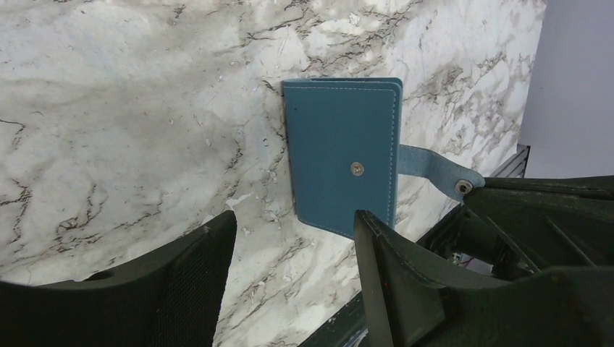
Is the spot at x=483, y=237 at a shallower depth than the card holder located at x=339, y=155?
Answer: No.
does the camera sit more than 23 centimetres from the spot at x=506, y=122
Answer: Yes.
If you stretched a string from the strap located at x=427, y=163 straight to the card holder located at x=339, y=155, how long would it be in cm? No need to be exact. Don't use digits.
Answer: Five centimetres.
Please tell me whether the strap located at x=427, y=163 or the spot at x=126, y=110 is farther from the camera.
Answer: The strap located at x=427, y=163.
What's the depth of the spot at x=211, y=118 in this frame in cm? No need to be exact. Don't use digits.
Answer: Eighteen centimetres.
So which is further, the spot at x=125, y=178 or the spot at x=513, y=158?
Answer: The spot at x=513, y=158.
